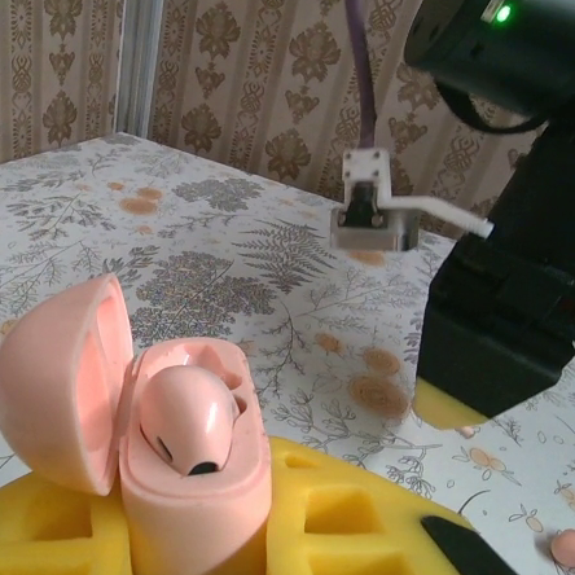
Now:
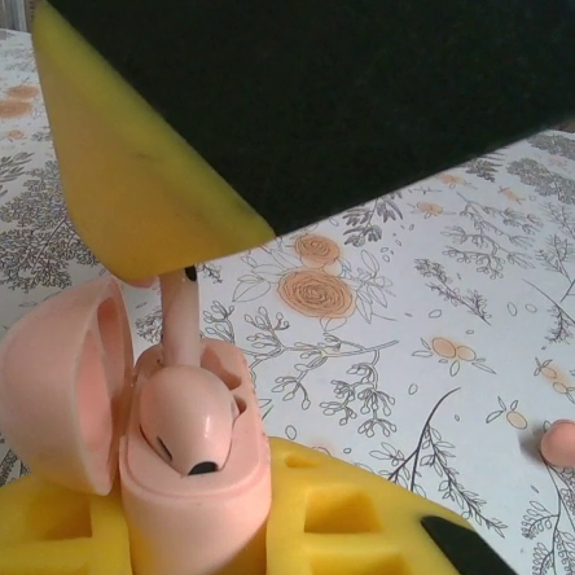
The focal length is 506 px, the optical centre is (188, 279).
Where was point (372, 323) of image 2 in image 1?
[422, 427]
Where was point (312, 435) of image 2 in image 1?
hidden
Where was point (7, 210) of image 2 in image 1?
[141, 291]
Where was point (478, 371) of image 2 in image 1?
[506, 480]
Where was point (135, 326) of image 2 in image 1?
hidden
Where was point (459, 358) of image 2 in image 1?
[491, 467]
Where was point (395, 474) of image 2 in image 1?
hidden
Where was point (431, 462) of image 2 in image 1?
hidden
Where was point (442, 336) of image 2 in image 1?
[479, 447]
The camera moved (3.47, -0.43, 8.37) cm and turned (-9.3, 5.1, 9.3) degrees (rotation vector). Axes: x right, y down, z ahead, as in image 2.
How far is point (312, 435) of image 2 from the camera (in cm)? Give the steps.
Same point in image 1: hidden, so can't triangulate
Estimated depth: about 19.4 cm
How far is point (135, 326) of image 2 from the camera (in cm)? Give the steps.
Same point in image 1: hidden, so can't triangulate
Estimated depth: about 23.2 cm
